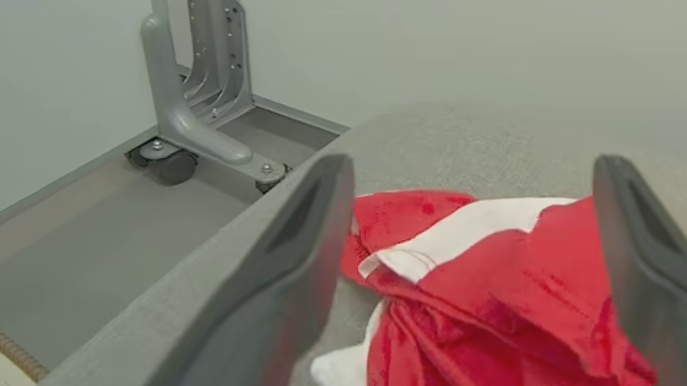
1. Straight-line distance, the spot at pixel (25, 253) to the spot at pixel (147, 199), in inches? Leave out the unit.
7.1
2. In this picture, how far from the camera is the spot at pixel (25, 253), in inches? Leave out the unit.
35.3
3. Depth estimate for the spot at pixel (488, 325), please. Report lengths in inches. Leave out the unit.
9.0
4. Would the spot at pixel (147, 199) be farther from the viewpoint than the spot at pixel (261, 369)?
yes
